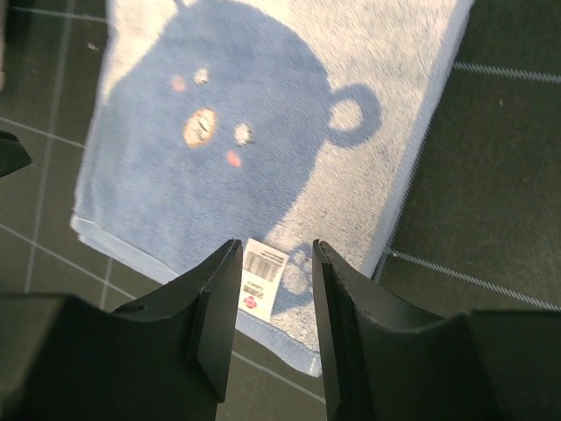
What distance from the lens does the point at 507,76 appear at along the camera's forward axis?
175 millimetres

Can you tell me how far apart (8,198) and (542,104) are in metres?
0.45

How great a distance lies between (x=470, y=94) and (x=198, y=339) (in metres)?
0.18

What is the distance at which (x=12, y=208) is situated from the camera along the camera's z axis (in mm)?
349

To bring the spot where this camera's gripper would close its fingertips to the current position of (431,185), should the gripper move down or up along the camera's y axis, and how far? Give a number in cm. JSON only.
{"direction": "up", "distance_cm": 3.2}

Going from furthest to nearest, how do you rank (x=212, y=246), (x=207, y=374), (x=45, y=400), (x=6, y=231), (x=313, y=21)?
(x=6, y=231) → (x=212, y=246) → (x=313, y=21) → (x=207, y=374) → (x=45, y=400)

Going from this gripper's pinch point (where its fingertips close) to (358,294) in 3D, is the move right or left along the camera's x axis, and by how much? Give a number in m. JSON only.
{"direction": "right", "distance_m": 0.023}

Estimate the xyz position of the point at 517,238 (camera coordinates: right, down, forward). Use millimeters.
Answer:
(122, 15, 176)

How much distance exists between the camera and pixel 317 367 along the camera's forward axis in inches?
8.79

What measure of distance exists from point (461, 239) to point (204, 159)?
176 mm

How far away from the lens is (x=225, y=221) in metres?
0.25

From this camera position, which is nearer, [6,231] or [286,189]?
[286,189]

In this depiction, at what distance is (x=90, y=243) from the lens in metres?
0.30

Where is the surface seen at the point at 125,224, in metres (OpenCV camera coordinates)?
(-0.131, 0.012, 0.286)

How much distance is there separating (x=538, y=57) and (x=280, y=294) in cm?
19.5

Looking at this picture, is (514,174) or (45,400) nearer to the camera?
(45,400)

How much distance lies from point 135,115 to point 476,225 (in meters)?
0.26

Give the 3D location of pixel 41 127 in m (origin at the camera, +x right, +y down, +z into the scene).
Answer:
(-0.230, -0.079, 0.326)

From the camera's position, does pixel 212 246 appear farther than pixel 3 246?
No

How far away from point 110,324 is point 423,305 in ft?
0.62

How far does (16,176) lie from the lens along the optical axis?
0.34 m

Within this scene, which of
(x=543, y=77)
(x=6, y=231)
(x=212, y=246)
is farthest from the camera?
(x=6, y=231)

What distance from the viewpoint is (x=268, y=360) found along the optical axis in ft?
0.78

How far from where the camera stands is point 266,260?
0.768 feet

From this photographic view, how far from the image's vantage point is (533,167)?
0.17 m

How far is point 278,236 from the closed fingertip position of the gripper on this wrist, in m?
0.08

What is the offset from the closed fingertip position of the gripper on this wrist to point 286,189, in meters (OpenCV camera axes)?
(0.006, -0.032, 0.078)
